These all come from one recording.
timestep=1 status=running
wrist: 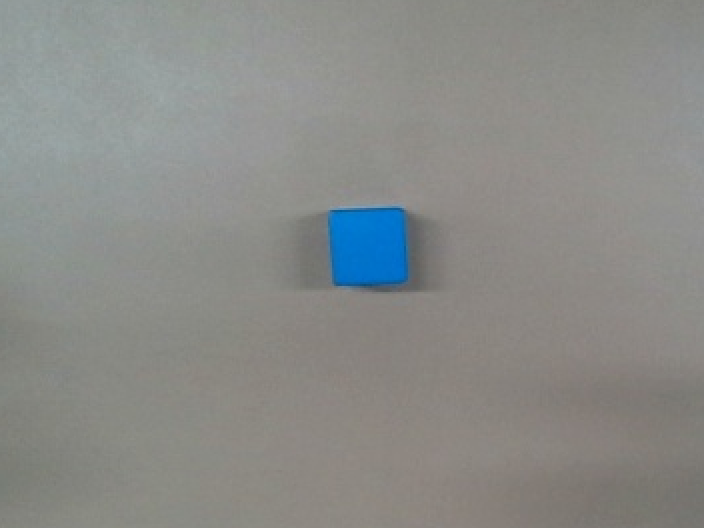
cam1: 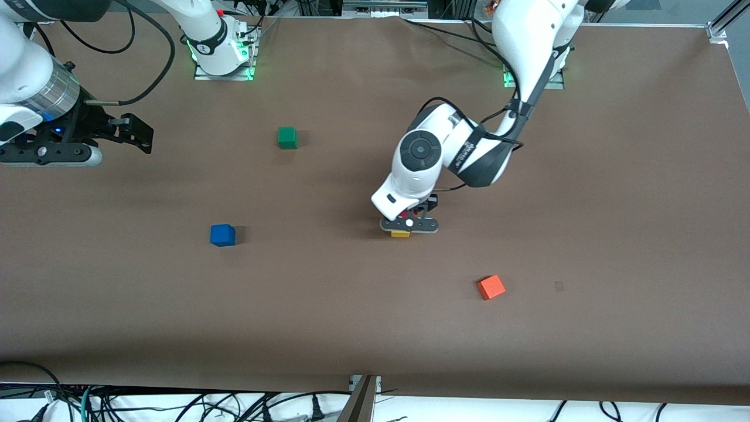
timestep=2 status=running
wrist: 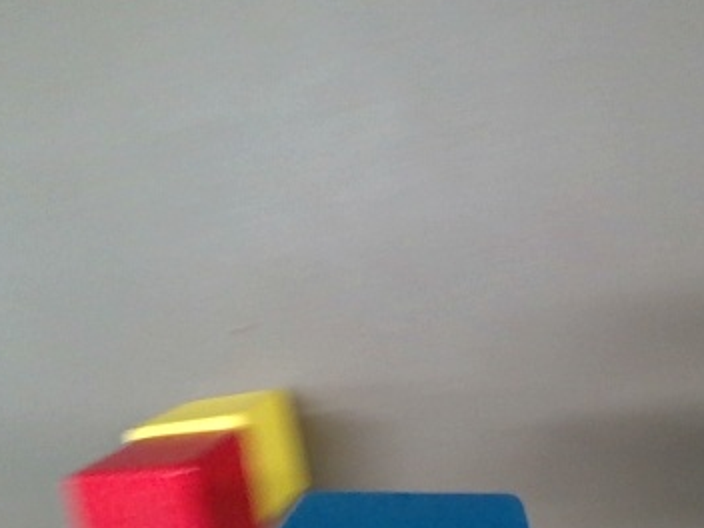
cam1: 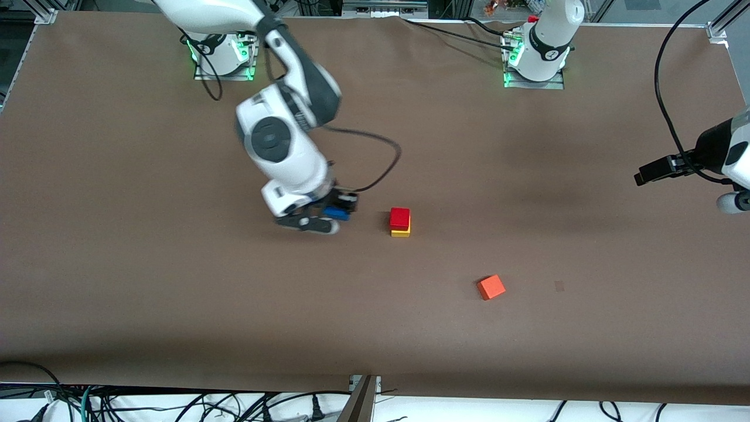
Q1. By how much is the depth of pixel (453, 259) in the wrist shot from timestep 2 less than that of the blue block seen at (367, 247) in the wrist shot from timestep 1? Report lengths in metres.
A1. 0.187 m

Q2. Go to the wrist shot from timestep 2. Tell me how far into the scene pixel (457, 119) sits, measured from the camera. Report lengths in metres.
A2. 0.329 m

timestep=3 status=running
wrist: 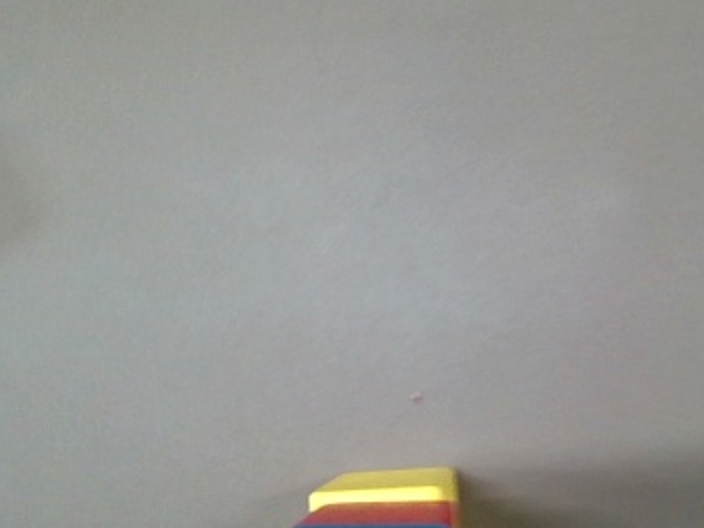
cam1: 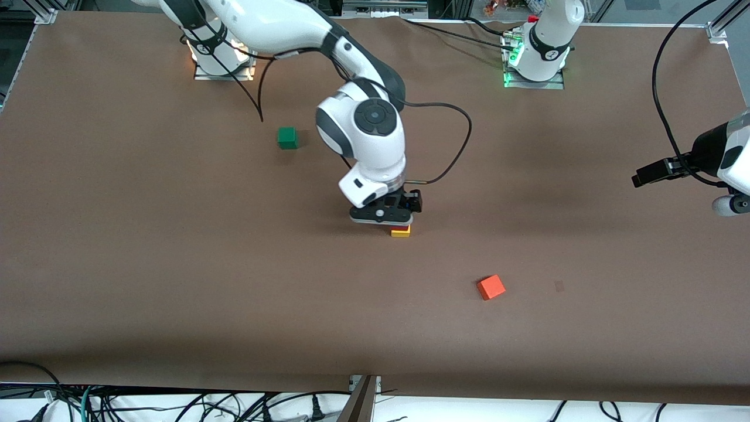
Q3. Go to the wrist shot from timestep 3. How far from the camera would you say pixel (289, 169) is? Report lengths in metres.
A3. 0.355 m

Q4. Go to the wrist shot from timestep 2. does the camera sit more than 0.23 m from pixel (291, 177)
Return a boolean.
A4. true

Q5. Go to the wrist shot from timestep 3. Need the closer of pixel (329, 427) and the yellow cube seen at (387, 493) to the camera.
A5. the yellow cube seen at (387, 493)

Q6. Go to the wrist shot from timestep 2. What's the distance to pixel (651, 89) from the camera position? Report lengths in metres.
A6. 0.304 m

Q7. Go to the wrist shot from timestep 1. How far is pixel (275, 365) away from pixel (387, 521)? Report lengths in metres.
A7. 0.149 m

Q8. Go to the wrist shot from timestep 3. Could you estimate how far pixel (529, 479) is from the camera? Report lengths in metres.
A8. 0.315 m

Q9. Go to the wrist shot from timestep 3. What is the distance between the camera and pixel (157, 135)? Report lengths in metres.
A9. 0.371 m

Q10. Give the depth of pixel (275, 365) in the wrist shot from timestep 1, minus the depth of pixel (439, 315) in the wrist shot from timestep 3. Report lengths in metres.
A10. 0.251 m

